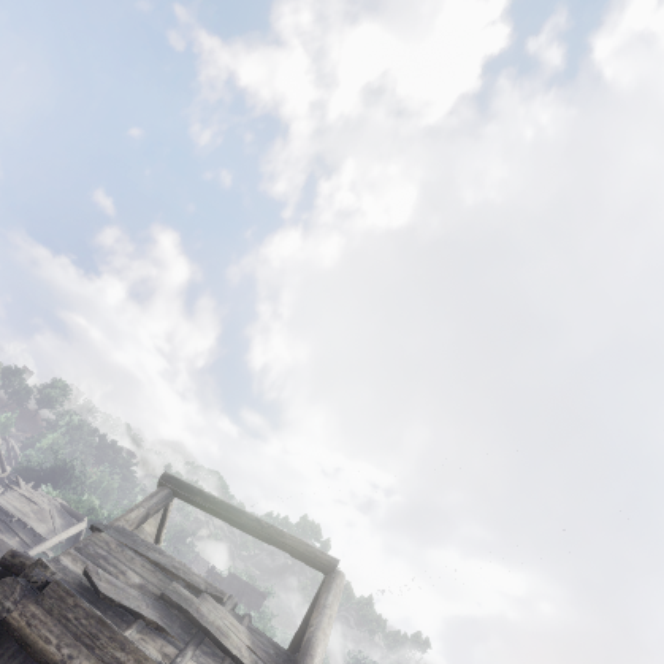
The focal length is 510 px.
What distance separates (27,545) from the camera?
96.7 feet

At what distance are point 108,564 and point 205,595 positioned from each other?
1.85m

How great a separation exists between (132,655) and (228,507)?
541cm

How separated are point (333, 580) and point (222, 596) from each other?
302cm

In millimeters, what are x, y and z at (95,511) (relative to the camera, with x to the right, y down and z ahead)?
(-17686, 13085, 40486)

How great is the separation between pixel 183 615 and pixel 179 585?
1.62 ft

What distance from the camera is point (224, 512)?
13570 mm

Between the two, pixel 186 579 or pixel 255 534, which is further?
pixel 255 534

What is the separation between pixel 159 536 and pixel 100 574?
5533mm

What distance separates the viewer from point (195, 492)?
1380 centimetres

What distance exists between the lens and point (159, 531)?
46.9ft

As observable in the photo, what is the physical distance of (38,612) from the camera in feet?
27.4

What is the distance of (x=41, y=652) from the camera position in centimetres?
806

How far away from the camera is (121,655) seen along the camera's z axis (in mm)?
8236

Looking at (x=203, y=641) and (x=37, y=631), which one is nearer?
(x=37, y=631)

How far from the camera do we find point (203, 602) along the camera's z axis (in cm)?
994

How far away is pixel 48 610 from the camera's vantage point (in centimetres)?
840

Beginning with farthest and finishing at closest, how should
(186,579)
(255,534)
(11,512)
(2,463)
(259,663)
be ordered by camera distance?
(2,463)
(11,512)
(255,534)
(186,579)
(259,663)

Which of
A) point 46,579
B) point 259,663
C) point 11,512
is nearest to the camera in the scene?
point 46,579

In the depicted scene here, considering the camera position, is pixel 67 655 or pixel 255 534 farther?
pixel 255 534

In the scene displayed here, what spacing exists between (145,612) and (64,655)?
1.24m

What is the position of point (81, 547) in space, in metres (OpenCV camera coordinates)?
(-4.52, 3.81, 9.84)

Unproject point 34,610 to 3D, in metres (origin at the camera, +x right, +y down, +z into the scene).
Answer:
(-4.49, 4.13, 8.35)
